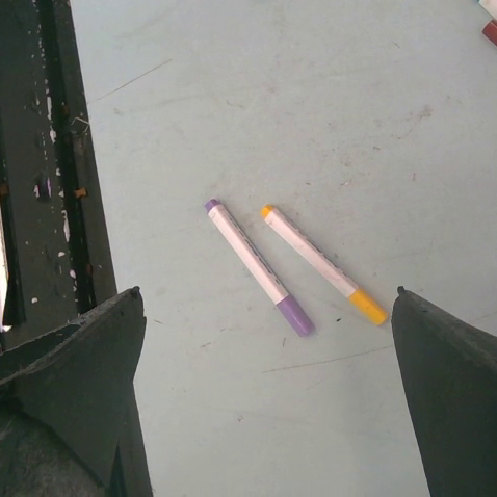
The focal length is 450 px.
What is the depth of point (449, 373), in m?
0.10
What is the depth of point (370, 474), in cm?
32.2
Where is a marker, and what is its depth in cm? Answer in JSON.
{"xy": [361, 299], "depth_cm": 33.1}
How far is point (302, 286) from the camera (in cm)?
34.0
